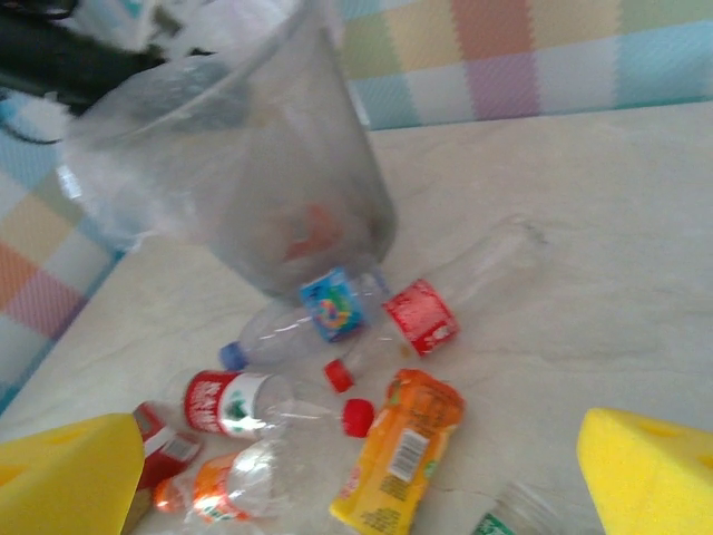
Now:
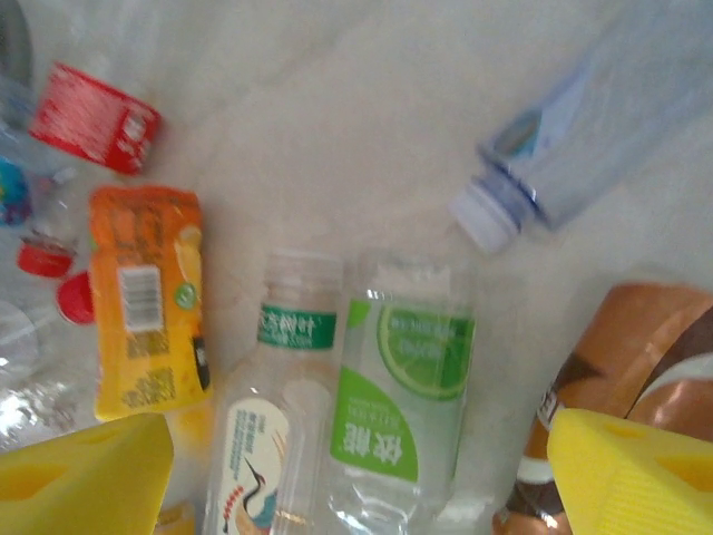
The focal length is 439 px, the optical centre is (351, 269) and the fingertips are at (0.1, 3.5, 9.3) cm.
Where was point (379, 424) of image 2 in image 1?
out of view
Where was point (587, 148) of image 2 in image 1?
out of view
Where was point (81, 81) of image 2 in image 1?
[430, 294]
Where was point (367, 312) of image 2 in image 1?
out of view
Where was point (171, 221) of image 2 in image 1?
[448, 415]
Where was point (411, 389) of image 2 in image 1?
out of view
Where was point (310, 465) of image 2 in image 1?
out of view
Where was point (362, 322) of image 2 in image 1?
out of view
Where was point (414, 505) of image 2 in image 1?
out of view
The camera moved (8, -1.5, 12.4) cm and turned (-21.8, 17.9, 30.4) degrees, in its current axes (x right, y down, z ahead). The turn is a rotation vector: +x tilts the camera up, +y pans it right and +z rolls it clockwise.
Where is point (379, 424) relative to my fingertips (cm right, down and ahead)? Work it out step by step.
Same point in image 1: out of view, so can't triangulate
Depth by eye ~ 18.5 cm
Right of the camera = (x - centre x) * depth / focal length = (379 - 351) * 18.5 / 439 = 1.2 cm
Down from the camera = (y - centre y) * depth / focal length = (424 - 269) * 18.5 / 439 = 6.5 cm
From the fingertips = (right, down, depth) - fingertips = (1.2, 6.5, 18.5) - (0.1, 3.5, 9.3) = (1.1, 3.0, 9.2) cm
Is that point where the fingertips would close? no
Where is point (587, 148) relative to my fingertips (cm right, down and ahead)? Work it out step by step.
Same point in image 1: out of view, so can't triangulate
Depth by eye ~ 20.1 cm
Right of the camera = (x - centre x) * depth / focal length = (587 - 351) * 20.1 / 439 = 10.8 cm
Down from the camera = (y - centre y) * depth / focal length = (148 - 269) * 20.1 / 439 = -5.5 cm
From the fingertips = (right, down, depth) - fingertips = (10.8, -5.5, 20.1) - (0.1, 3.5, 9.3) = (10.7, -9.0, 10.8) cm
Is that point where the fingertips would close? no
